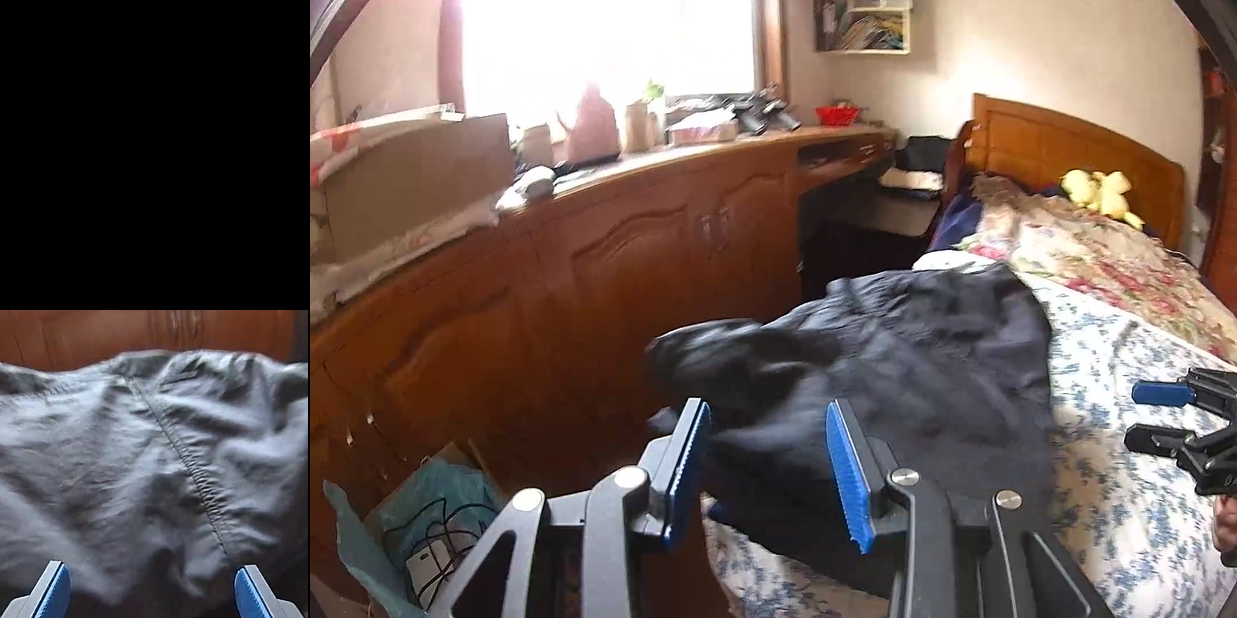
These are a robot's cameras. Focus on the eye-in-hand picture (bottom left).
What's the distance to pixel <130, 617> from the camera position (inches)? Answer in JSON.

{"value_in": 5.7}

Say the depth of the dark navy garment near <140, 462>. Measure in inches. Answer in JSON.

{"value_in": 7.9}

Distance of pixel <33, 379> from the lens (inches)? Answer in JSON.

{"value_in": 10.1}

Pixel <190, 544> — depth (inches)? Answer in JSON.

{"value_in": 6.7}

Is pixel <97, 311> nearer to the point the photo was taken from than pixel <253, 389>? Answer in JSON.

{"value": false}

How far off is pixel <164, 552> from whoever took this picture (inches)? Answer in JSON.

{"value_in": 6.3}

Tell me the distance between pixel <97, 311> and the dark navy garment near <140, 462>. Measure in inches. Answer in JSON.

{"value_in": 22.9}

what depth is pixel <36, 578> at
Measure in inches. Answer in JSON.

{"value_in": 5.3}

